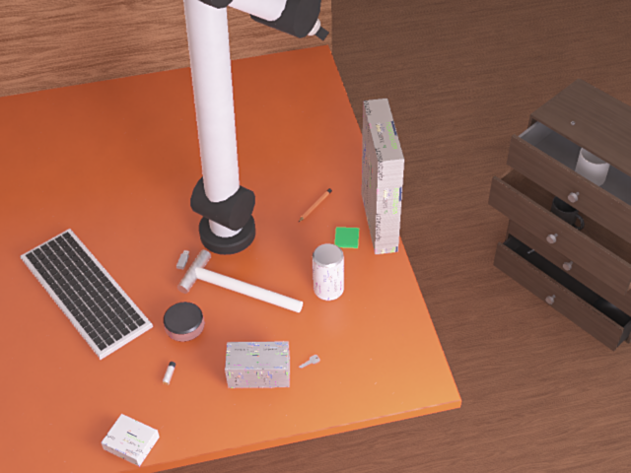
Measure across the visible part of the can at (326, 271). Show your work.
Actual span ≈ 6.3 cm
Edges: (313, 272), (342, 271)
Span in the image = sqrt((342 - 313)^2 + (272 - 271)^2) = 29 px
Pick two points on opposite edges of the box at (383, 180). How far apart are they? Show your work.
Actual span ≈ 34.8 cm
Edges: (383, 99), (383, 252)
Span in the image = 252 - 99 = 153 px
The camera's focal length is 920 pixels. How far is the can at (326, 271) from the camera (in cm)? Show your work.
Distance = focal length * actual span / span in the image = 920 * 6.3 / 29 = 199.9 cm
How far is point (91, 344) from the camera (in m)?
1.93
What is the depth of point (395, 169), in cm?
188.8
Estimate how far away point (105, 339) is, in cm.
193.8
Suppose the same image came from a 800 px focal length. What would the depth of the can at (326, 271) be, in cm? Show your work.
Distance = focal length * actual span / span in the image = 800 * 6.3 / 29 = 173.8 cm
